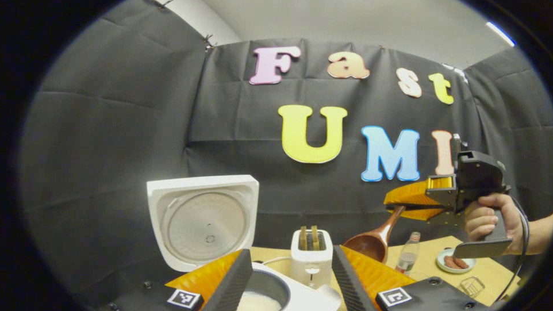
<question>Determine whether the spot at pixel x=418, y=84 or the spot at pixel x=297, y=292 is closer to the camera.</question>
<answer>the spot at pixel x=297, y=292</answer>
<question>Report the depth value at the spot at pixel x=344, y=286.</question>
<answer>8.3 cm</answer>
<question>What depth does the camera see the spot at pixel x=384, y=80 at?</question>
<answer>90.0 cm</answer>
<question>Determine the distance from the spot at pixel x=198, y=76 to the spot at pixel x=384, y=80.</question>
<answer>116.9 cm</answer>
<question>Along the viewing direction, how far away is the spot at pixel x=198, y=76?</question>
<answer>103.0 cm</answer>
<question>Distance of the spot at pixel x=172, y=188 relative to the spot at pixel x=185, y=187?</question>
<answer>2.6 cm</answer>
<question>Checking: how far is the spot at pixel x=185, y=187 from my camera right now?</question>
<answer>30.0 cm</answer>
